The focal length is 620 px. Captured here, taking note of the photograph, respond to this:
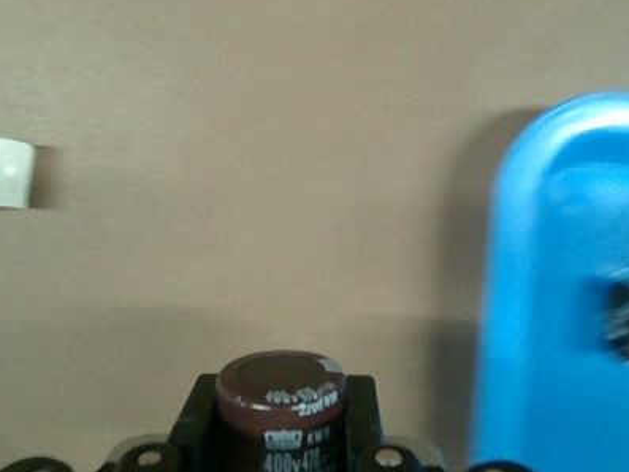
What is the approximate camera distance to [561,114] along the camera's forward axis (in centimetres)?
20.1

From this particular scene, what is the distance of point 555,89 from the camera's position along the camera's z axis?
0.231 metres

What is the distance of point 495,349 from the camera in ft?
0.691

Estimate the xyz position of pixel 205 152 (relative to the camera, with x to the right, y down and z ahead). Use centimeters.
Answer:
(-4.3, -3.3, 23.9)

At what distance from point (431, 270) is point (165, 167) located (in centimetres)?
11.2

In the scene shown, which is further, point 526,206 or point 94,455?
point 94,455

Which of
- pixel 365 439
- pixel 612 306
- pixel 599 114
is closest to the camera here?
pixel 365 439

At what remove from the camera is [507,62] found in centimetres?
23.1

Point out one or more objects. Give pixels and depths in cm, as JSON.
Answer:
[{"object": "tray", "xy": [571, 289], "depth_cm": 23.7}, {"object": "upright brown capacitor", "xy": [281, 425], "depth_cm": 12.9}]

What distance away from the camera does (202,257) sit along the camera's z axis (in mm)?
244

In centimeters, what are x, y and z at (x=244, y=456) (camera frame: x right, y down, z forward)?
(-1.5, 4.7, 13.2)

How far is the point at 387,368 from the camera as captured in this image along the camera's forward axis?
0.805 ft

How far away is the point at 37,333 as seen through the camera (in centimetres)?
24.9

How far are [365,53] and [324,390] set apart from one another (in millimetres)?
143

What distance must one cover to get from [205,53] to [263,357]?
13.4cm

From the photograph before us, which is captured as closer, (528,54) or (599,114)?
(599,114)

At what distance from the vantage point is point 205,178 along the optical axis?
0.789ft

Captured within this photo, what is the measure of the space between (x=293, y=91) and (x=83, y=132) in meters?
0.085
